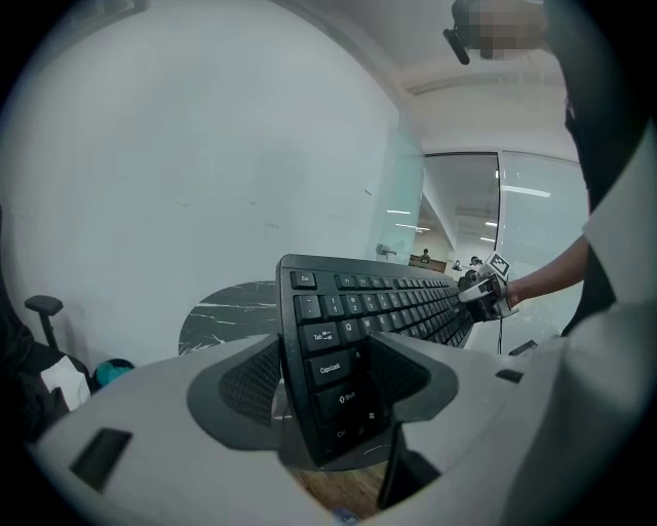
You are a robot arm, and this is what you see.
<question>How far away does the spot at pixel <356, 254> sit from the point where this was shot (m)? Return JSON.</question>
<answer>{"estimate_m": 1.169}</answer>
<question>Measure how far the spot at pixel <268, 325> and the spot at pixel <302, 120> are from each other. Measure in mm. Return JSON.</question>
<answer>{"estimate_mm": 975}</answer>
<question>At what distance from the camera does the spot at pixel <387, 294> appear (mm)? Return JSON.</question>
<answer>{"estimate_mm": 126}</answer>
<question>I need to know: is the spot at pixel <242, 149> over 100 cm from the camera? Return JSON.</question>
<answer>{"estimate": false}</answer>
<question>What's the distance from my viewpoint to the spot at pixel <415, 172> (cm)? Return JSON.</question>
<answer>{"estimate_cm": 150.0}</answer>
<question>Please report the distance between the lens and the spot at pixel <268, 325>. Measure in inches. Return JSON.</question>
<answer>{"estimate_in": 16.0}</answer>
